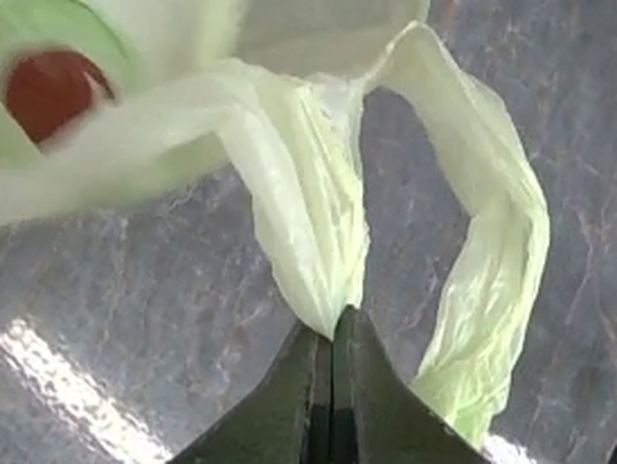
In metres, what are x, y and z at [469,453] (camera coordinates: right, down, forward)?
(0.016, 0.022, 0.088)

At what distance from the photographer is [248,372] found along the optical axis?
1.364ft

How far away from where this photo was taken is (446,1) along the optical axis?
51.9cm

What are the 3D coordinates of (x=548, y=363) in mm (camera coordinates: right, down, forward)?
(146, 80, 533)

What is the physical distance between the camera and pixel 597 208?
0.576m

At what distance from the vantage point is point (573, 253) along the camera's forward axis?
0.557 m

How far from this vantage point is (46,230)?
371mm

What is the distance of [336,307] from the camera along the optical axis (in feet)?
0.460

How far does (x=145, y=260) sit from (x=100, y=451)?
0.273 ft

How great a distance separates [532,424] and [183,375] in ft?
0.753

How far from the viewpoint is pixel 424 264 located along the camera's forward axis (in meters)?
0.485

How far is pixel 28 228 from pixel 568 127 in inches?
14.00

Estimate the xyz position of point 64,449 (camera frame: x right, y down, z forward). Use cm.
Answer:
(-9.9, 8.8, 36.4)

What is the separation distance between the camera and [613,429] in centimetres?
55.9

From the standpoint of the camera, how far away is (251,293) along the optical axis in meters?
0.422

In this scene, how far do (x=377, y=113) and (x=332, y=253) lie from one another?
1.146ft
